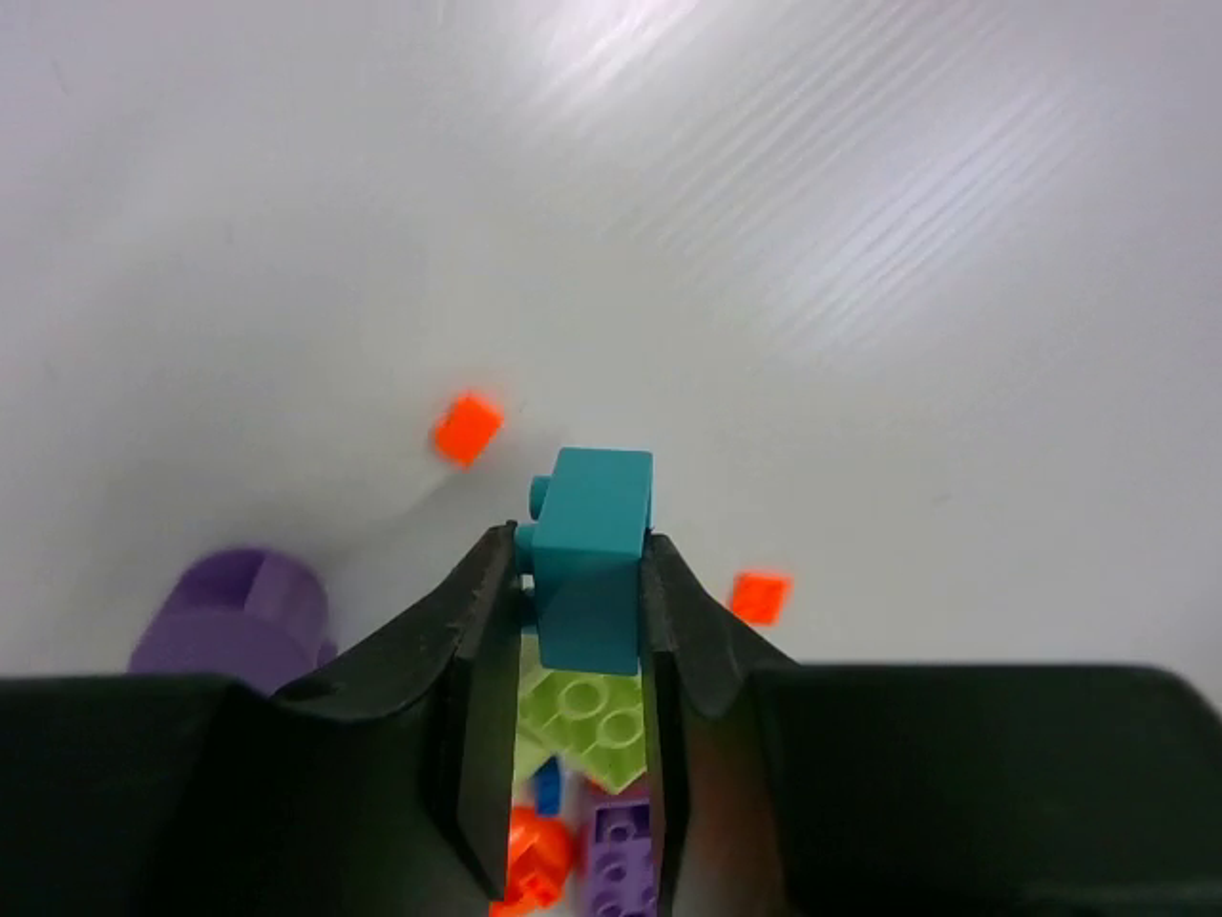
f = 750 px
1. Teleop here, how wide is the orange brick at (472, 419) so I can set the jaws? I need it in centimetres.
around 1.2 centimetres
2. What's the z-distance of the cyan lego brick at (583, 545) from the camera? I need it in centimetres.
around 12.9 centimetres
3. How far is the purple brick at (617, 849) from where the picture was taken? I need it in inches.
around 8.9 inches
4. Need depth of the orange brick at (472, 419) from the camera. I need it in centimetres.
around 18.4 centimetres
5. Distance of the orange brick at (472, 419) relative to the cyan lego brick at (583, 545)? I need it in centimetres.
around 6.7 centimetres
